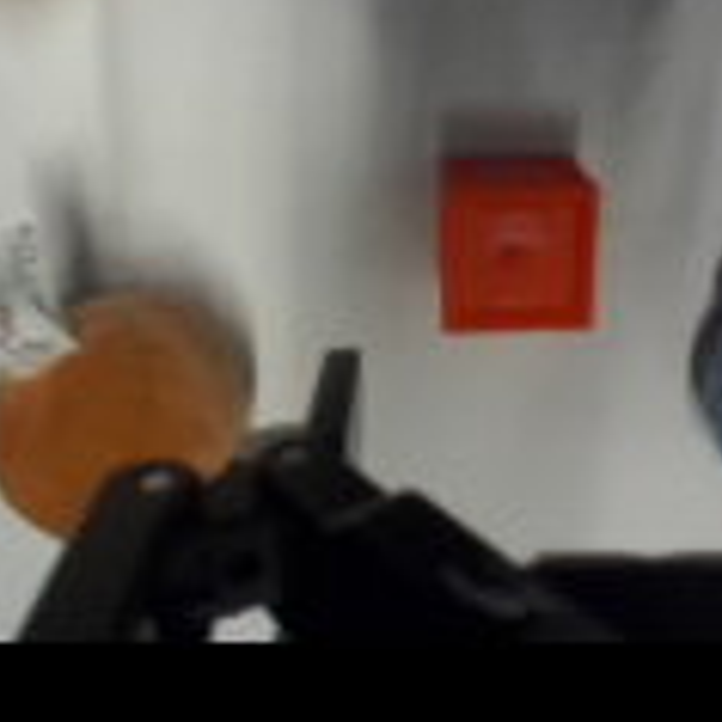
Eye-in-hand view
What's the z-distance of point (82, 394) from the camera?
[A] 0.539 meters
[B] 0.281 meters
B
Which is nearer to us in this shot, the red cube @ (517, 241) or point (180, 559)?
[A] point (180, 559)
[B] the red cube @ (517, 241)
A
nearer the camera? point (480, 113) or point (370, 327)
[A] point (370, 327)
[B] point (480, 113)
B
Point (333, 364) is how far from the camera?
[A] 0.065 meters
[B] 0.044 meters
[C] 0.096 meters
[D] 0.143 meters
D
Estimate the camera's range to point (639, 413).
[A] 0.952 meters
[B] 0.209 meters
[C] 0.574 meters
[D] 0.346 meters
D
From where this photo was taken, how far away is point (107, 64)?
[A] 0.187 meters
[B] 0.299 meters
B
